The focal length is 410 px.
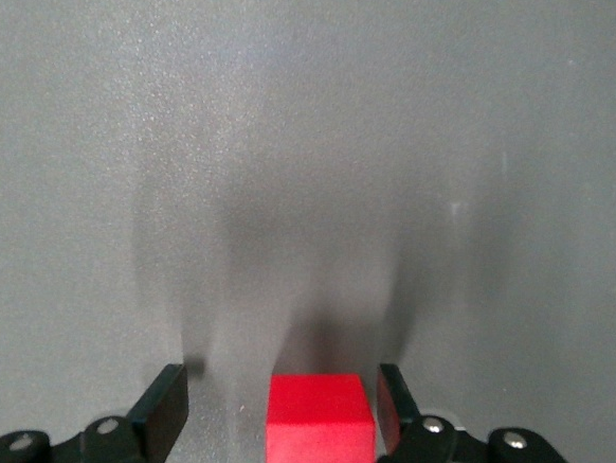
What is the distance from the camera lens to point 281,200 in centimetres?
15.4

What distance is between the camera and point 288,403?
139mm

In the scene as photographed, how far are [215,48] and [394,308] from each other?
0.118 metres

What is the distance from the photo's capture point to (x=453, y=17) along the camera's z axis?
150 millimetres

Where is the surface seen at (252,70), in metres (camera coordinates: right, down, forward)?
(-0.020, -0.058, 0.149)

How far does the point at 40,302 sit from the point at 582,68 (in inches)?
8.76

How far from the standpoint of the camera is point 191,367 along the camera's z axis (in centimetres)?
15.8

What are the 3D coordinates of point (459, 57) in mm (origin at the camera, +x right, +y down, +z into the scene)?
(56, -64, 152)

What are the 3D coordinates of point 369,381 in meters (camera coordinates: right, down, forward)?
(0.025, 0.060, 0.162)

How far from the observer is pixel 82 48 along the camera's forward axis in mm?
145

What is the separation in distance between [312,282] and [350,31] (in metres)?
0.093

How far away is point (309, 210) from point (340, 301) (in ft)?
0.122

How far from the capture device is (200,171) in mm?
151

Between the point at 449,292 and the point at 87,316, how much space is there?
140 mm

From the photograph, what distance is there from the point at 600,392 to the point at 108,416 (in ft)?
0.609

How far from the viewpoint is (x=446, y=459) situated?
0.316ft

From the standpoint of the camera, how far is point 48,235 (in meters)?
0.151

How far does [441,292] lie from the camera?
160mm
